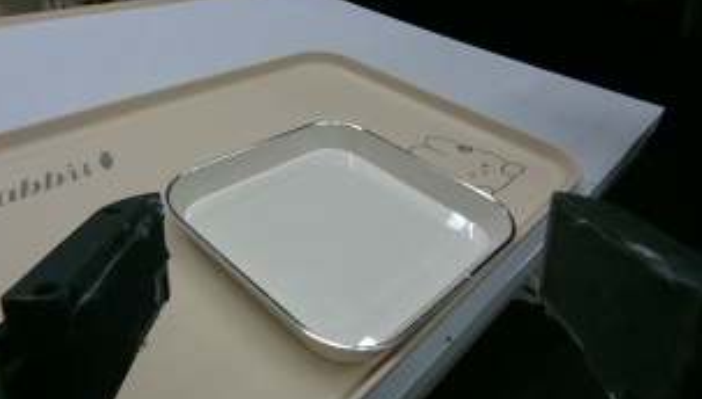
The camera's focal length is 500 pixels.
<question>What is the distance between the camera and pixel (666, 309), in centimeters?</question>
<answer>Around 7.1 centimeters.</answer>
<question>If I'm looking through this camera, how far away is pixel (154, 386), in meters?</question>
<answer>Around 0.196 meters.</answer>
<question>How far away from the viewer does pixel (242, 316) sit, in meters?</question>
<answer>Around 0.231 meters.</answer>
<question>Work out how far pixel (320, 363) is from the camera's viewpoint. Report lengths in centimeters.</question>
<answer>Around 21.8 centimeters.</answer>
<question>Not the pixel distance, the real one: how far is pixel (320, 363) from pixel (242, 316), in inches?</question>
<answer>Around 1.7 inches.</answer>
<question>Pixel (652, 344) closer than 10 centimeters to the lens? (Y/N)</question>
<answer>Y.</answer>
